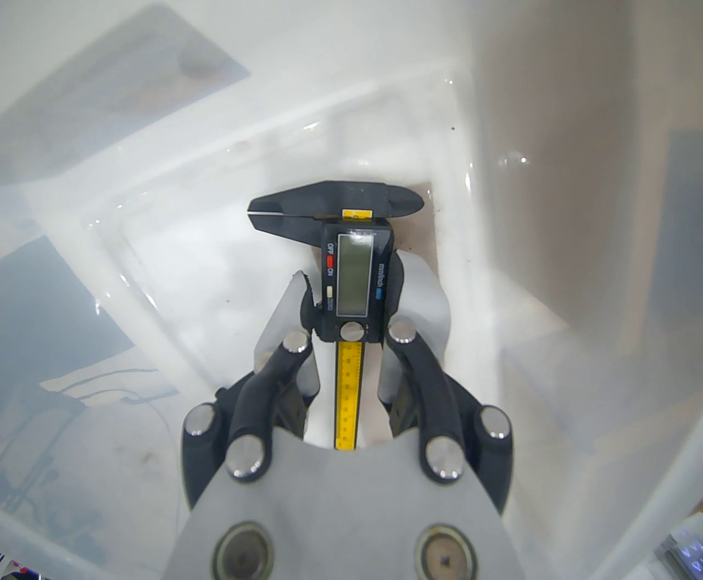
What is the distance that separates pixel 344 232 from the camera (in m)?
0.10

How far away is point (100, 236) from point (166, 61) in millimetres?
82

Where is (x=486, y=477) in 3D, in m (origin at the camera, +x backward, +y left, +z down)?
(-0.057, -0.031, 0.045)

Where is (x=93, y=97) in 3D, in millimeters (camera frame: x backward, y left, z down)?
(-91, 99, -70)

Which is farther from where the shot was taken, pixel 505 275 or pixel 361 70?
pixel 505 275

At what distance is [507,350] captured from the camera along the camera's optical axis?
5.96 inches

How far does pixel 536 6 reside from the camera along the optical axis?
0.06 m

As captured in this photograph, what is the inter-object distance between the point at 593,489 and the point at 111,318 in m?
0.24

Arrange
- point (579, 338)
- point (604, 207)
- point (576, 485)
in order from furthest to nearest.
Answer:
point (576, 485) → point (579, 338) → point (604, 207)

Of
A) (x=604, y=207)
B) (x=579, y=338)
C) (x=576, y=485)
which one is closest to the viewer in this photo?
(x=604, y=207)

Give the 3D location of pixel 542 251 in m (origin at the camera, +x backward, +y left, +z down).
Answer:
(-0.094, -0.070, -0.010)

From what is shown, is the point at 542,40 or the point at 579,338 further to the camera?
the point at 579,338

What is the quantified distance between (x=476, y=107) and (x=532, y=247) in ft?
0.19

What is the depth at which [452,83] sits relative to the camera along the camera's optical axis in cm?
9.6

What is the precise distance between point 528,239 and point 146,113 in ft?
0.51

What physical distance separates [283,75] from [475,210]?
0.10 meters

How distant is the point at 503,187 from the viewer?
0.345ft

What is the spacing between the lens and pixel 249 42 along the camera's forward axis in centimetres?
8.7

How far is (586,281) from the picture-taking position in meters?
0.08

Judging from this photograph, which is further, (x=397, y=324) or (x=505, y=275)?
(x=505, y=275)

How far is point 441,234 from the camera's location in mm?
123

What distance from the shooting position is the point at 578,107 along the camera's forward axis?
61 mm
